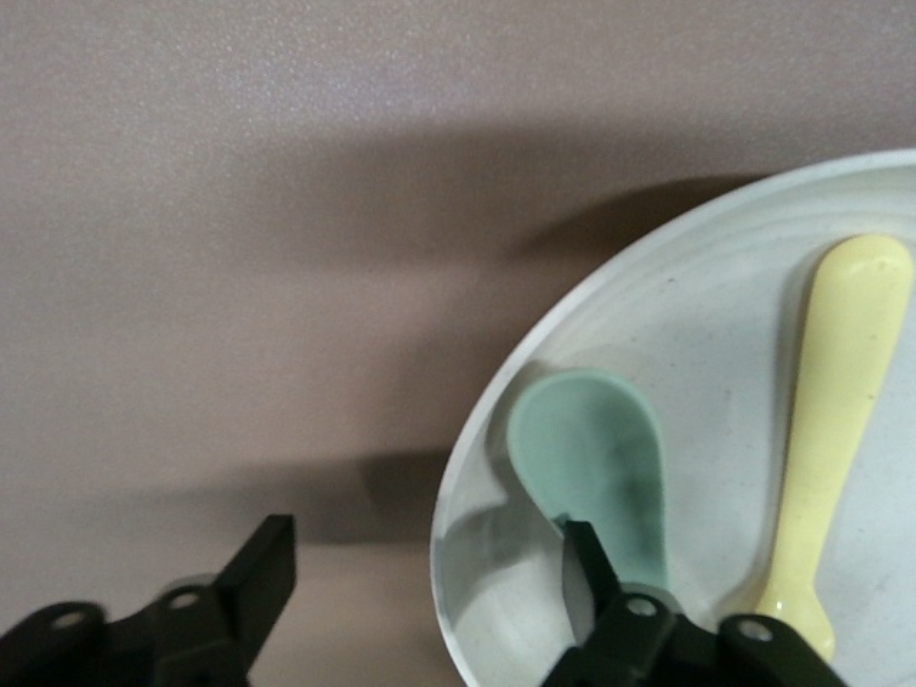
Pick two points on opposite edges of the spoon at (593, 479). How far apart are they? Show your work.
Physical size ≈ 3.9 cm
Opposite edges: (522, 483), (663, 476)
Size in pixels = √((663 - 522)² + (483 - 476)²) = 141 px
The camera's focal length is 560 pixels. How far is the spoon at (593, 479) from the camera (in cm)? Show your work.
Depth = focal length · physical size / size in pixels = 560 · 3.9 / 141 = 15.5 cm
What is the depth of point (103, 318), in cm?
13.8
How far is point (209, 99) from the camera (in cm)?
12.1
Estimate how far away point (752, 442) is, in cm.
15.1
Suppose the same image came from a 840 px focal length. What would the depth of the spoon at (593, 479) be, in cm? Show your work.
Depth = focal length · physical size / size in pixels = 840 · 3.9 / 141 = 23.2 cm
